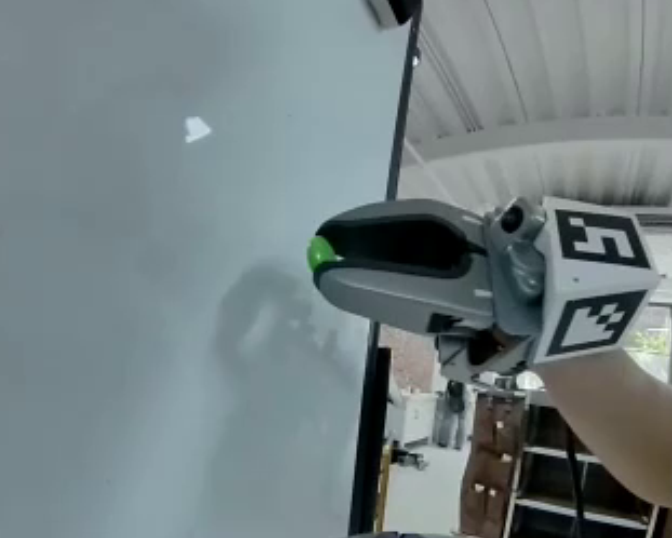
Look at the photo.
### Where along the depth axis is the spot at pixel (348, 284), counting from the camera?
About 17.8 cm.

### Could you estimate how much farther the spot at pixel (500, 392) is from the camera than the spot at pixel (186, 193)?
About 129.7 cm.

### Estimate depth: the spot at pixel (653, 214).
About 239.9 cm.

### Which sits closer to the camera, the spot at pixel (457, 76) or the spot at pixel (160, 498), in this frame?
The spot at pixel (160, 498).

